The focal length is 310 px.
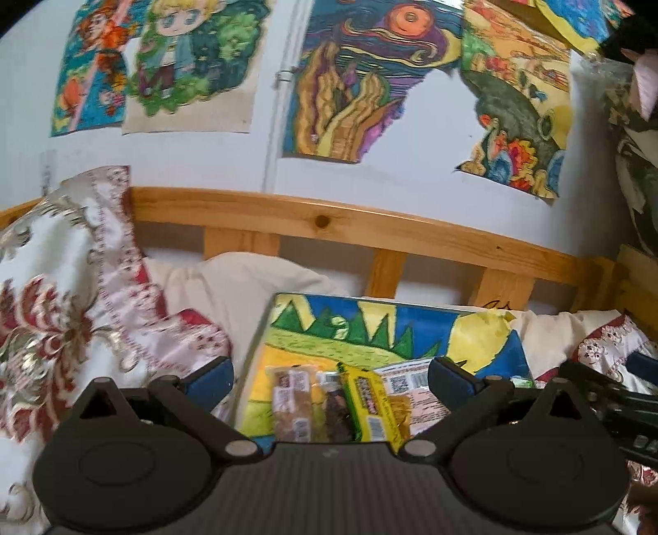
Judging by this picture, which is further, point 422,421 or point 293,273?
point 293,273

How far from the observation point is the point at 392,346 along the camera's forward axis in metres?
0.405

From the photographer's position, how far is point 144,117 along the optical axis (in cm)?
40.9

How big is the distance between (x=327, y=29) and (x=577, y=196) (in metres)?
0.578

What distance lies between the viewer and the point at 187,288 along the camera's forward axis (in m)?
0.364

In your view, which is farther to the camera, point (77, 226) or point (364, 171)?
point (364, 171)

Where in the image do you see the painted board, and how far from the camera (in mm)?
[370, 329], 422 mm

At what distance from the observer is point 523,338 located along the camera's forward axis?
405 mm

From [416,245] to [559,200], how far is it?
0.354m

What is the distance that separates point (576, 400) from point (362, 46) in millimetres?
524

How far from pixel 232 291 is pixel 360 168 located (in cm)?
27.5

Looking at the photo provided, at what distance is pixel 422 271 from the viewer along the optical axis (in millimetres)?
480

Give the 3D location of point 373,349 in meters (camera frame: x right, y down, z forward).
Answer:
(0.057, 0.085, 0.401)

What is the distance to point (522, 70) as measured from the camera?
372 mm

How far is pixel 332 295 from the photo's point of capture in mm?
437

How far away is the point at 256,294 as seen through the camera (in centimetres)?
41.2

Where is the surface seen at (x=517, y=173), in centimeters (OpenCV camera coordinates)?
(34.6, -20.8, 45.9)

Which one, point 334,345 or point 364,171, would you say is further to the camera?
point 364,171
